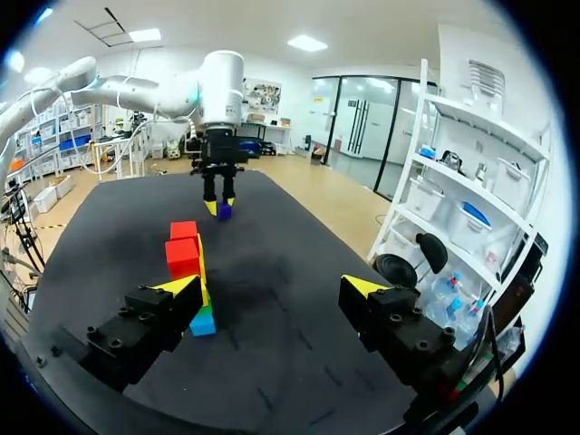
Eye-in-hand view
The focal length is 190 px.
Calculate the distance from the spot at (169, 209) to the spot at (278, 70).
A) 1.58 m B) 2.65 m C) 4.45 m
C)
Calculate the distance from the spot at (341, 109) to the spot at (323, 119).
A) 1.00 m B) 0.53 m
B)
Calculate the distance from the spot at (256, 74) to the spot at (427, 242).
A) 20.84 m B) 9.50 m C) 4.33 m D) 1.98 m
C)
